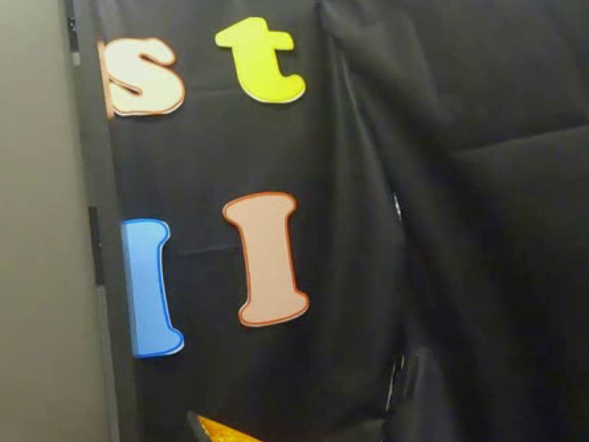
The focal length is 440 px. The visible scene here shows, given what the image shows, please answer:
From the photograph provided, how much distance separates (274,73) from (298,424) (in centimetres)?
84.9

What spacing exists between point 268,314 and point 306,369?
6.69 inches

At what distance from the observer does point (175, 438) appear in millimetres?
711

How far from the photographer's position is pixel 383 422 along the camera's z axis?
877mm

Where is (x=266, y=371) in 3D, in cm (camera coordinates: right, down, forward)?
(-3.6, 33.4, 80.7)

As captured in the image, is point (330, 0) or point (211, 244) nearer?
point (211, 244)

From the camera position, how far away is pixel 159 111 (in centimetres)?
76.7

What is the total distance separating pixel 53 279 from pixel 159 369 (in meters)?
0.589

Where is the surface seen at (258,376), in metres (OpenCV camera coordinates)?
(-0.050, 0.345, 0.798)

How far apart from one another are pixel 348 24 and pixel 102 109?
32.29 inches

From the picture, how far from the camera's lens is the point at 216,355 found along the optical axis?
760 mm

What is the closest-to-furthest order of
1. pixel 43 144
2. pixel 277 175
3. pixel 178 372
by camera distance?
1. pixel 43 144
2. pixel 178 372
3. pixel 277 175

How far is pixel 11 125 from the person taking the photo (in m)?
0.171

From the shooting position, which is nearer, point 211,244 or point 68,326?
point 68,326

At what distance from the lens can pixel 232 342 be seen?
777mm

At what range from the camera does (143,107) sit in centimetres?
75.3

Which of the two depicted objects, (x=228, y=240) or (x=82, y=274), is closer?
(x=82, y=274)

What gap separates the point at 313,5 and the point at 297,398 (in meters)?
1.029

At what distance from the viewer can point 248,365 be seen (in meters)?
0.789

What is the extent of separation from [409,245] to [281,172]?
316mm

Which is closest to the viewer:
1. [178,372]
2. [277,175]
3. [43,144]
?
[43,144]

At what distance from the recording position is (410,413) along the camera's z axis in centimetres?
84.8

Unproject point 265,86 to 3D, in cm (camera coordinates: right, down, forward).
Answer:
(-4.0, -32.1, 87.9)
